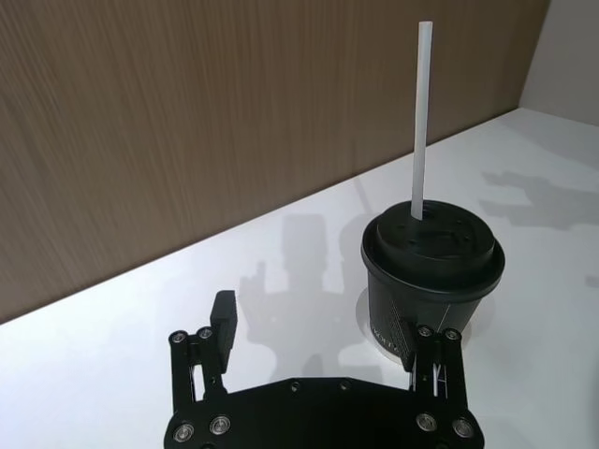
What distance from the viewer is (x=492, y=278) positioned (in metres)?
0.22

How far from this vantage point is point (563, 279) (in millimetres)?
342

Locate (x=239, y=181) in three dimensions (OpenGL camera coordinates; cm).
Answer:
(-6.5, 4.9, -40.6)

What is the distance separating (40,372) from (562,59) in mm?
829

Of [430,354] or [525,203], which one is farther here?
[525,203]

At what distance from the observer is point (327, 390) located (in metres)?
0.13

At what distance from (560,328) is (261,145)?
0.32 metres

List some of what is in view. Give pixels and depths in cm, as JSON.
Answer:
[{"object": "cup", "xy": [432, 270], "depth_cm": 21.7}]

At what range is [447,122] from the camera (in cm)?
59.2

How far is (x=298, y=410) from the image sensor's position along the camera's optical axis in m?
0.12

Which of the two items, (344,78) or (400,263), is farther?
(344,78)

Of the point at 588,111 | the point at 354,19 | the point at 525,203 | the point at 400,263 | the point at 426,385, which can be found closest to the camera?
the point at 426,385

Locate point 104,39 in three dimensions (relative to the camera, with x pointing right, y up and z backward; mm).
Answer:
(-143, 138, -269)

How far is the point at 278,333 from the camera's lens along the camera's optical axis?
0.31 metres

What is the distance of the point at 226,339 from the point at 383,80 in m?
0.40

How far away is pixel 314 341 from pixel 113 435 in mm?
155

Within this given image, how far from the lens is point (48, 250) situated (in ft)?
1.04

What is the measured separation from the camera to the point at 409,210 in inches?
10.01
